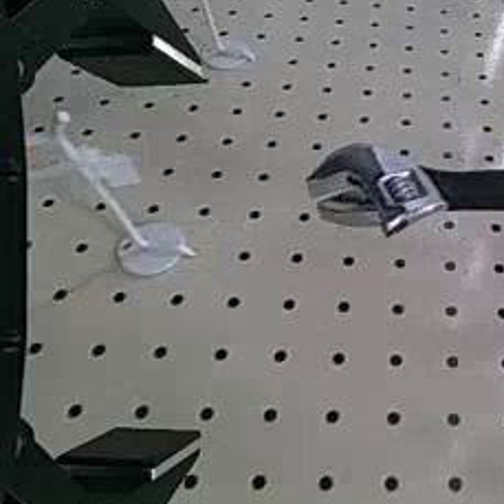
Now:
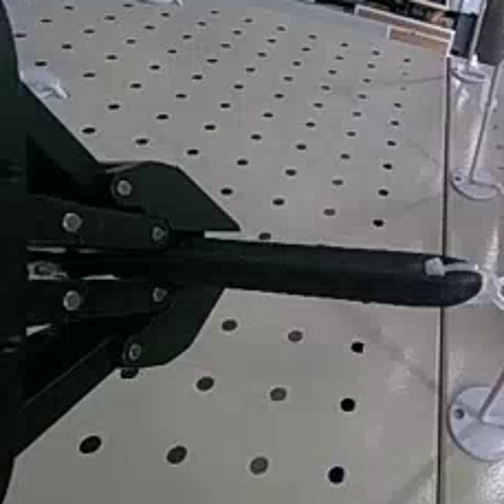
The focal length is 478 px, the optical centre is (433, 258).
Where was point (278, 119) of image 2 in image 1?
[418, 51]
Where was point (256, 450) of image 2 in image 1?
[498, 304]
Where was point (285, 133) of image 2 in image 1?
[428, 63]
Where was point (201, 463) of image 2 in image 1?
[468, 314]
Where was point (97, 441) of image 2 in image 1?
[401, 307]
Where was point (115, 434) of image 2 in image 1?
[409, 302]
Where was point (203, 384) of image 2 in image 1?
[449, 266]
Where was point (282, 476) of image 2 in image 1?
out of view
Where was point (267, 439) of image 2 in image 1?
[502, 297]
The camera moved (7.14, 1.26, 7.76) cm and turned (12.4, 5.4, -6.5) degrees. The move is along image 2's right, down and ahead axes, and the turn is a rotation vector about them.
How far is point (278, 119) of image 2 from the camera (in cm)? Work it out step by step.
In image 1: (418, 51)
Lens distortion: small
Corrected for the turn = (418, 51) rotated by (-12.4, -5.4, 6.5) degrees = (392, 161)
Disparity in x = 392 - 278 = 114 px
Pixels from centre = 392 - 433 = -41 px
Depth = (focal length * move right - pixels from centre * move ahead) / disparity = (478 * 7.14 - (-41) * 7.76) / 114 = (3412.92 - (-318.16)) / 114 = 3731.08 / 114 = 32.7 cm
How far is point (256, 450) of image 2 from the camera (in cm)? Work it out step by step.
In image 1: (498, 304)
Lens distortion: small
Corrected for the turn = (498, 304) rotated by (-12.4, -5.4, 6.5) degrees = (443, 416)
Disparity in x = 443 - 256 = 187 px
Pixels from centre = 443 - 433 = 10 px
Depth = (focal length * move right - pixels from centre * move ahead) / disparity = (478 * 7.14 - 10 * 7.76) / 187 = (3412.92 - 77.6) / 187 = 3335.32 / 187 = 17.8 cm
